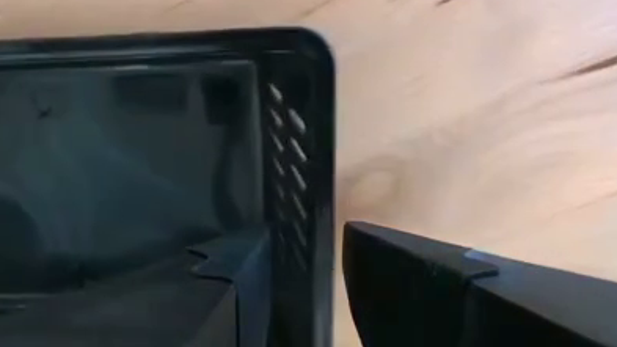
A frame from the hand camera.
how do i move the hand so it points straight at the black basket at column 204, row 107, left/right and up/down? Left by 0.025 metres, up by 0.017 metres
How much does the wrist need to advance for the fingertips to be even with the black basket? ~0.057 metres
